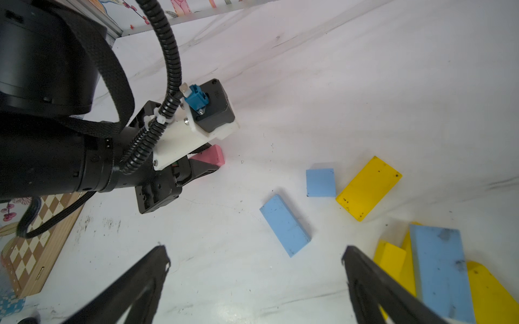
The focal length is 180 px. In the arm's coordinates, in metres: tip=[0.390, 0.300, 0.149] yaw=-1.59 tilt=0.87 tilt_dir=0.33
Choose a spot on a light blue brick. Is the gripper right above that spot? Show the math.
Light blue brick: pixel (285, 224)
Where the gripper would land: (294, 240)
Error right in the image ~ -0.010 m
Error up in the image ~ 0.016 m
Image right, in the arm's axes = (cos(yaw), sin(yaw)) = (cos(-1.59), sin(-1.59)) = (-0.019, -1.000)
Image up, in the arm's axes = (-sin(yaw), cos(yaw)) = (1.000, -0.019)
Move = error right * image right + error up * image up = -0.010 * (-0.019, -1.000) + 0.016 * (1.000, -0.019) = (0.016, 0.010) m
Target = tip + move = (0.390, 0.300) + (0.016, 0.010) = (0.406, 0.310) m
Length of the move = sqrt(0.016**2 + 0.010**2) = 0.019 m
Lined up (within 0.02 m)? 0.019 < 0.02, so yes
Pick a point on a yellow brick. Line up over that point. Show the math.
Yellow brick: pixel (368, 187)
Where the gripper would land: (294, 240)
Error right in the image ~ 0.079 m
Error up in the image ~ 0.051 m
Image right, in the arm's axes = (cos(yaw), sin(yaw)) = (cos(-1.59), sin(-1.59)) = (-0.019, -1.000)
Image up, in the arm's axes = (-sin(yaw), cos(yaw)) = (1.000, -0.019)
Move = error right * image right + error up * image up = 0.079 * (-0.019, -1.000) + 0.051 * (1.000, -0.019) = (0.049, -0.080) m
Target = tip + move = (0.390, 0.300) + (0.049, -0.080) = (0.439, 0.220) m
Length of the move = sqrt(0.049**2 + (-0.080)**2) = 0.094 m
Already lined up (within 0.02 m)? 0.094 >= 0.02, so no
